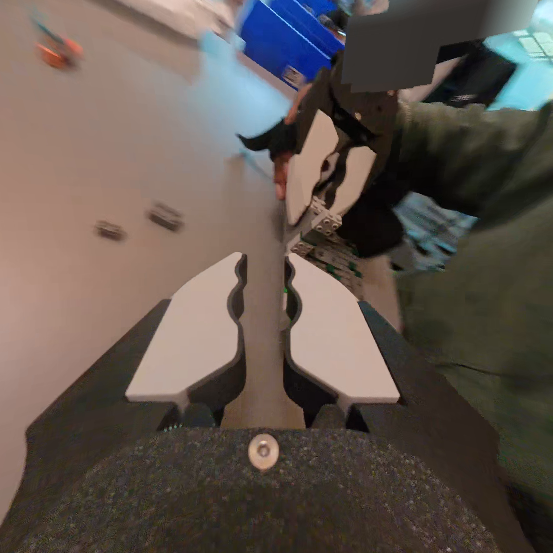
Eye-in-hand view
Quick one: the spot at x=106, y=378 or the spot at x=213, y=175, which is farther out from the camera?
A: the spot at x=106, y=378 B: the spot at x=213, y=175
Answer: B
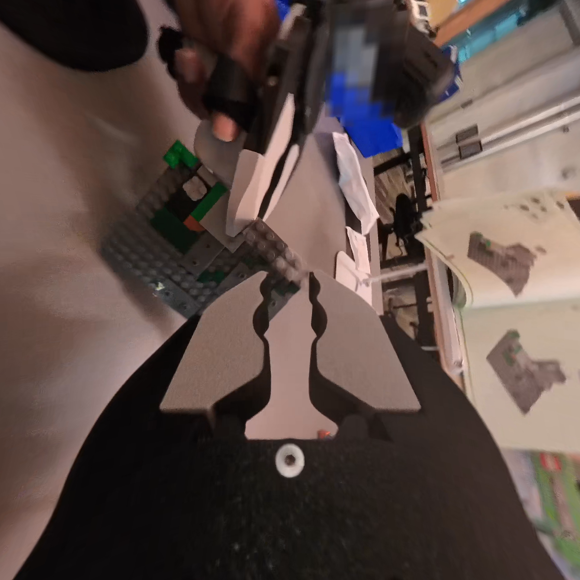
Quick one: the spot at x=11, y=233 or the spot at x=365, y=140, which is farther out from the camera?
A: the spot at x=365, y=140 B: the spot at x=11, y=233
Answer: A
